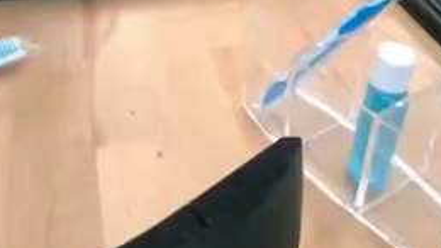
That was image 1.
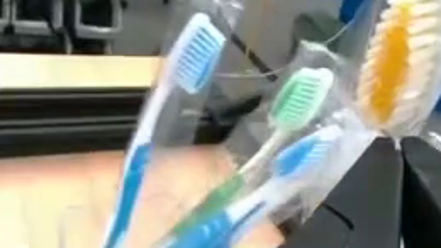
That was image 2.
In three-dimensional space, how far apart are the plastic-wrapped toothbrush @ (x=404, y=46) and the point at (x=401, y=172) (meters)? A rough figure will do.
0.02
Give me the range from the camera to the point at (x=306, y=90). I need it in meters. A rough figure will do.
0.21
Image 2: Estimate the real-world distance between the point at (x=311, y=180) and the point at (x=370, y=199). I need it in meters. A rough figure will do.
0.14
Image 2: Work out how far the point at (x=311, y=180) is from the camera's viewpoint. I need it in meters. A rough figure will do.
0.21
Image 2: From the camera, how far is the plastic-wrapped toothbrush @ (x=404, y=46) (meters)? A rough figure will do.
0.09
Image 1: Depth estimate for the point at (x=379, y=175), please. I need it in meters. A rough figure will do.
0.32
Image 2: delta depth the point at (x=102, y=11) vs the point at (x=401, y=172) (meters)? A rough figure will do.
2.07
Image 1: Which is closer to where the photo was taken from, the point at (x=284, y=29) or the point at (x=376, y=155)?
point at (x=376, y=155)
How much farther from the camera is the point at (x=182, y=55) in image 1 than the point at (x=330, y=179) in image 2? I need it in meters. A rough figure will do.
0.25
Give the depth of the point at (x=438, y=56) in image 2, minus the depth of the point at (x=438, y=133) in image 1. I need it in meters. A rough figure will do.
-0.29
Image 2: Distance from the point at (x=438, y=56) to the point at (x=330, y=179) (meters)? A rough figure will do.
0.12
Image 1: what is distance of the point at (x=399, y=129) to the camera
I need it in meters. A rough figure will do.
0.30
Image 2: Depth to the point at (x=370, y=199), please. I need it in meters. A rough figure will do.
0.07
